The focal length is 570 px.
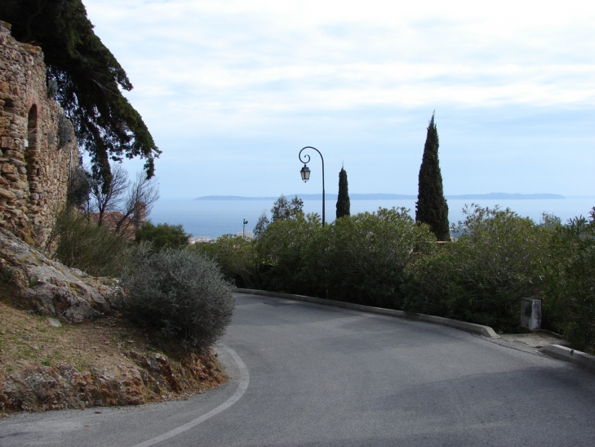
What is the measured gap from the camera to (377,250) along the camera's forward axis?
1751 centimetres

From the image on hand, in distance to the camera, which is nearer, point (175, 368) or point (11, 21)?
point (175, 368)

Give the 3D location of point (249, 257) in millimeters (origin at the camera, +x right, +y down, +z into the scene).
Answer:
(-2126, 1513, 25236)

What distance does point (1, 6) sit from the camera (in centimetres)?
2049

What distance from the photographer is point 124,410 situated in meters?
6.69

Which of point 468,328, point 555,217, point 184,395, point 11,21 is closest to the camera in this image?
point 184,395

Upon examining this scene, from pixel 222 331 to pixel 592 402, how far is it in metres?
5.09

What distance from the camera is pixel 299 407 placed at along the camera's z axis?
7016 mm

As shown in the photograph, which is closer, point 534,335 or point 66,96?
point 534,335

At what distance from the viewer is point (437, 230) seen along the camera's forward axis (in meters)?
28.8

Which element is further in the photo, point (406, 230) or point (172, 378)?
point (406, 230)

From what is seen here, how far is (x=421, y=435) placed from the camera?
5.82 metres

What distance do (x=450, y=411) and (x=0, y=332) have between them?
5551mm

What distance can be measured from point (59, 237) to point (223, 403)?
716 cm

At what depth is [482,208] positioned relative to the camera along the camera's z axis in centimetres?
1540

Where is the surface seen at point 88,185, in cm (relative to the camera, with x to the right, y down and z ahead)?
(-744, -134, 2036)

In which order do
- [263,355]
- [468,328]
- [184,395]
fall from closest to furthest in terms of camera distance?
[184,395] → [263,355] → [468,328]

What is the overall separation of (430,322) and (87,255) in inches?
326

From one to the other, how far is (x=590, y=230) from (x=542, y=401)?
278 centimetres

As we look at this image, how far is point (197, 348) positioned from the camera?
8509mm

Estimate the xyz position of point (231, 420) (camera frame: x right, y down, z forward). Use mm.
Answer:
(-746, 2219, 6450)

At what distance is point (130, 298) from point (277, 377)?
2.52 metres

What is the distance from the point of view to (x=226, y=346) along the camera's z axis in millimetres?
11556
